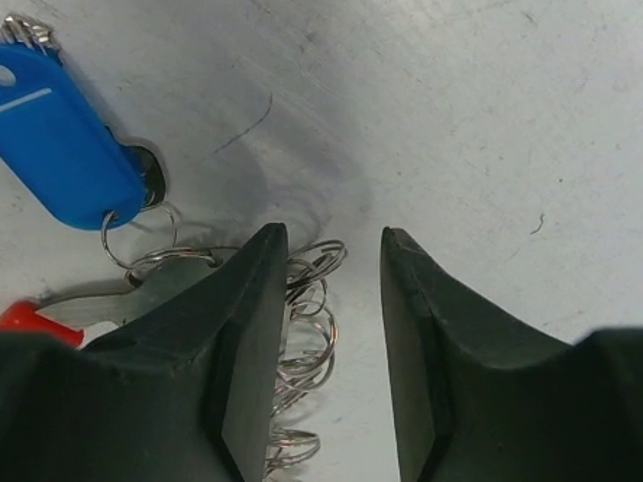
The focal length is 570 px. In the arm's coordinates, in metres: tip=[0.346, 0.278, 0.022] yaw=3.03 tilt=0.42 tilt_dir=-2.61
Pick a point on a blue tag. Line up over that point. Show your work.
Blue tag: at (51, 149)
Where the gripper would land: (318, 203)
Offset right in the image ≈ -0.060 m
Offset up in the image ≈ 0.034 m
Image right, in the arm's axes = (cos(yaw), sin(yaw)) = (cos(3.03), sin(3.03)) = (-0.994, 0.111)
Image up, in the arm's axes = (-sin(yaw), cos(yaw)) = (-0.111, -0.994)
Move = offset right × image right + offset up × image up = -0.060 × (-0.994, 0.111) + 0.034 × (-0.111, -0.994) = (0.056, -0.040) m
New position = tip + move = (0.346, 0.278) + (0.056, -0.040) = (0.402, 0.238) m
Distance to move = √(0.056² + (-0.040)²) = 0.069 m
Lined up before the move (within 0.02 m)? 0.069 ≥ 0.02, so no
